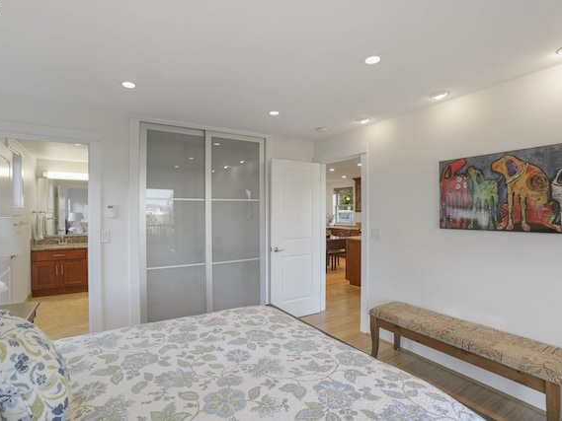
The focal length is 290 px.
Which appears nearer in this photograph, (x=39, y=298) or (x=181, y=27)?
(x=181, y=27)

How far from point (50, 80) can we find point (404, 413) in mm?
3032

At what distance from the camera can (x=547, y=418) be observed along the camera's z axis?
1.79 m

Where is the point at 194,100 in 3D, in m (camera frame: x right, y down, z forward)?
(-0.79, -1.01, 2.61)

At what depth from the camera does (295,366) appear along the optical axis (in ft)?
4.53

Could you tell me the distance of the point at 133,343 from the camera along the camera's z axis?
1594 mm

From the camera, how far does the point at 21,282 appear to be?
390 cm

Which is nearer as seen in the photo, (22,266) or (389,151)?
(389,151)

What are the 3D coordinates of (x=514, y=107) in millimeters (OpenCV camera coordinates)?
(1758, -778, 2264)

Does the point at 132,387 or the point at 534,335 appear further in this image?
the point at 534,335

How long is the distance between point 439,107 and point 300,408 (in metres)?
2.74

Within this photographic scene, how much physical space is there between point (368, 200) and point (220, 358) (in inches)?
98.9

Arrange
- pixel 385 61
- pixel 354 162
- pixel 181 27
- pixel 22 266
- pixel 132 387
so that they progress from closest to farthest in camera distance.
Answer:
pixel 132 387 → pixel 181 27 → pixel 385 61 → pixel 22 266 → pixel 354 162

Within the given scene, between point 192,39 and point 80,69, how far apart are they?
958 millimetres

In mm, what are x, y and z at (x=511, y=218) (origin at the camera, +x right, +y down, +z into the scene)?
(1733, 59, 2260)

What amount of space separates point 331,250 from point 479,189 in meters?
4.69

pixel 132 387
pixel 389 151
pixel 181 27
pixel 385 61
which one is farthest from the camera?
pixel 389 151

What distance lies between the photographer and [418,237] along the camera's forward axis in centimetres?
292

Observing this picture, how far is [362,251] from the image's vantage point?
3446 millimetres

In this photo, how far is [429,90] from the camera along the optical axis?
2445 mm

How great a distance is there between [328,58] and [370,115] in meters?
1.33

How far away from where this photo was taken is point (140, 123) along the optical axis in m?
3.06

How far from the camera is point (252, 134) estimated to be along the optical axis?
3748mm
